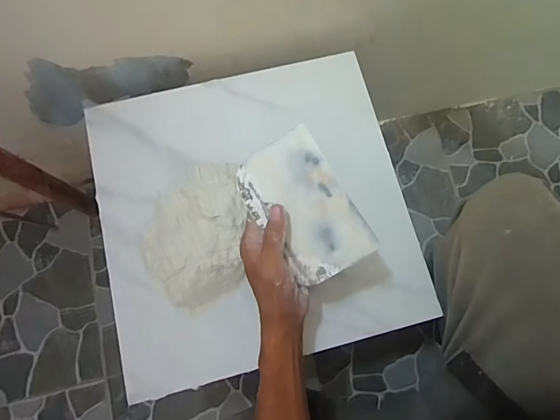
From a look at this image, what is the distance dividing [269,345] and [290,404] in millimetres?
61

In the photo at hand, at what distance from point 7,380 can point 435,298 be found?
0.752 metres

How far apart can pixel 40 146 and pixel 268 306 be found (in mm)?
523

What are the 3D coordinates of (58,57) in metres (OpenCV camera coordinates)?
(-0.282, -0.195, 0.529)

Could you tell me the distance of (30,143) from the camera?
666 millimetres

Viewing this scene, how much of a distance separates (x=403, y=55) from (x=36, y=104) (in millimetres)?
777

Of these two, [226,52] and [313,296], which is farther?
[226,52]

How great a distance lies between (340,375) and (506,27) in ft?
2.809

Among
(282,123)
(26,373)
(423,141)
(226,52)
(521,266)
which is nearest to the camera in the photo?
(521,266)

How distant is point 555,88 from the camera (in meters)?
0.919

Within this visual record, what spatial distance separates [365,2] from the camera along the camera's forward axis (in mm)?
544

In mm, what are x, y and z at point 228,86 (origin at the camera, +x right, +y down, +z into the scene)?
(-72, -174, 571)

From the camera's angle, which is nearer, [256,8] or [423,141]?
[256,8]

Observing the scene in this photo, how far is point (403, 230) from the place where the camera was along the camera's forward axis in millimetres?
510

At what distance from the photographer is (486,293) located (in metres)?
0.404

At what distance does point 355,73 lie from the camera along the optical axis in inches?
22.10

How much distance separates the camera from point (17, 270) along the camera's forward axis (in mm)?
822

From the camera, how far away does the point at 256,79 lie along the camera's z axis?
1.856ft

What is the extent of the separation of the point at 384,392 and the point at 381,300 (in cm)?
34.8

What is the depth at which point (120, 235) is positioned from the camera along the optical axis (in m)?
0.521

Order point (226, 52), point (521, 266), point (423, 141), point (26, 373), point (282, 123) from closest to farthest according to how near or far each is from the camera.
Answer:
point (521, 266) → point (282, 123) → point (226, 52) → point (26, 373) → point (423, 141)

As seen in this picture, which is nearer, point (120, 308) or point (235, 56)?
point (120, 308)

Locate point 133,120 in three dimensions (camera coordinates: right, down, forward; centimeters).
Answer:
(-20.0, -12.2, 56.0)
